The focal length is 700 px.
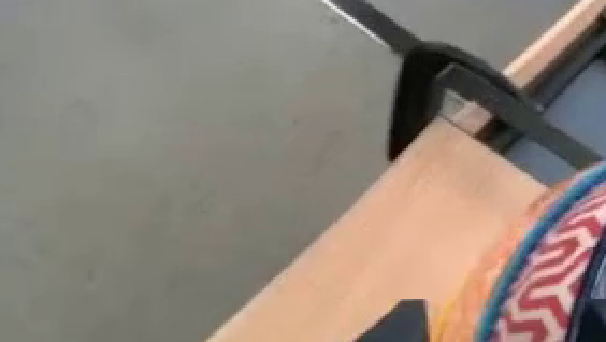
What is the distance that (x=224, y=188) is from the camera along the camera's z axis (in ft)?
4.413

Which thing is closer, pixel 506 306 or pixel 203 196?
pixel 506 306

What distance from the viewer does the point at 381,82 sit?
4.937 feet

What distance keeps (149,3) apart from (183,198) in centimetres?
51.9

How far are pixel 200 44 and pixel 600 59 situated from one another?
45.38 inches

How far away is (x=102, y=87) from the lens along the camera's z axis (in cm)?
148.3

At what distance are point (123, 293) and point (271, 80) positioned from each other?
0.533 metres

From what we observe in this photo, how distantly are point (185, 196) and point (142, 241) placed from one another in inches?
4.45

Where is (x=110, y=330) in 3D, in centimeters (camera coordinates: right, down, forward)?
(-30.2, 25.8, 119.0)

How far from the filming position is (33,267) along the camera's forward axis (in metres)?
1.256

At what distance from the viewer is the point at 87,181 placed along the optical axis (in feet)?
4.438

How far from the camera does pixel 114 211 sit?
131.6 centimetres

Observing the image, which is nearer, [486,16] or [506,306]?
[506,306]

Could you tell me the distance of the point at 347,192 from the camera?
134.1 centimetres

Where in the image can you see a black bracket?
(439, 87)

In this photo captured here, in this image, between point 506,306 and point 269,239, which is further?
point 269,239

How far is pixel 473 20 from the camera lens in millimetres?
1627

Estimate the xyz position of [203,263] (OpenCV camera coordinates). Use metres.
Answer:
(-0.166, 0.161, 1.257)
